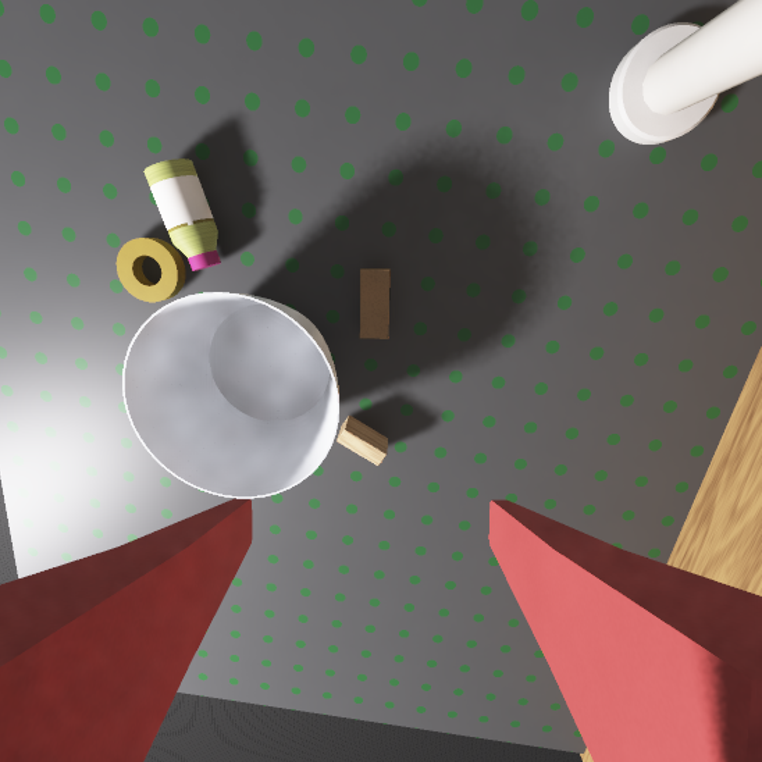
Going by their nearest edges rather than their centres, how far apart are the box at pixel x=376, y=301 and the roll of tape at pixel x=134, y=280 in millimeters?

196 millimetres

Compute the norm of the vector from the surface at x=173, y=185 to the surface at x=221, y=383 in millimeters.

215 millimetres

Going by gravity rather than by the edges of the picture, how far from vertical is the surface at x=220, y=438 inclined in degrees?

13°

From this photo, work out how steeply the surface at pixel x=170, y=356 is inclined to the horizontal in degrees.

78°

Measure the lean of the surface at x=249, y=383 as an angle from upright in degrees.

90°

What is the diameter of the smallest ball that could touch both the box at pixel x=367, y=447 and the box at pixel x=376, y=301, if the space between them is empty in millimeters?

100 millimetres

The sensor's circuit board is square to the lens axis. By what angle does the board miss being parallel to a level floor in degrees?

18°

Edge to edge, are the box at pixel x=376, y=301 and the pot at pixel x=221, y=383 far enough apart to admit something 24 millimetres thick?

yes

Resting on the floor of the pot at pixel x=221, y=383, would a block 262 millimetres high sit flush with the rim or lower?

no

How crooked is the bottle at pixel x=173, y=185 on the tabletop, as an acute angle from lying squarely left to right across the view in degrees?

74°

